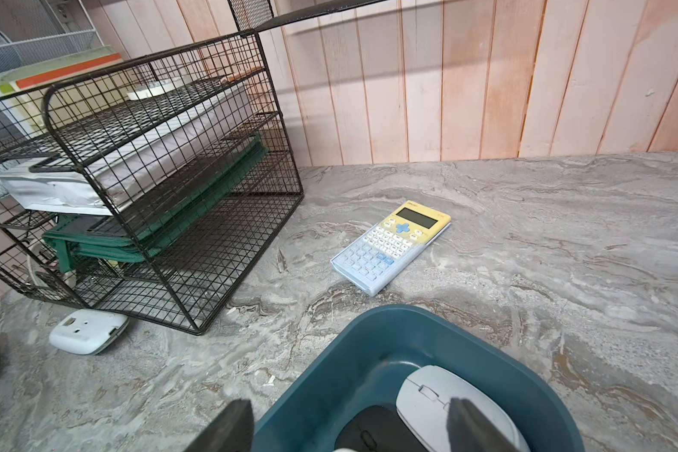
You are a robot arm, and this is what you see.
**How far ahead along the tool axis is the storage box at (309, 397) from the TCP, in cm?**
About 9.0 cm

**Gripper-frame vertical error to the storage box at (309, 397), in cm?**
10.9 cm down

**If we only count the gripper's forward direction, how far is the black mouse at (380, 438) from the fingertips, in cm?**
About 7.3 cm

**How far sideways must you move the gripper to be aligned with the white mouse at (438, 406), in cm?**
6.5 cm to the right

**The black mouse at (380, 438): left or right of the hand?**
Right

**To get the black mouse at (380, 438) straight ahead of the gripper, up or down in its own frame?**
Down

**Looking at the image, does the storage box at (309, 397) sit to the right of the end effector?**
Nope

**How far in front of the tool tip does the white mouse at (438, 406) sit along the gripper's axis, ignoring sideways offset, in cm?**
About 8.6 cm

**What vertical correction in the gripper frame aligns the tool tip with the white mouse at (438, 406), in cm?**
11.2 cm down

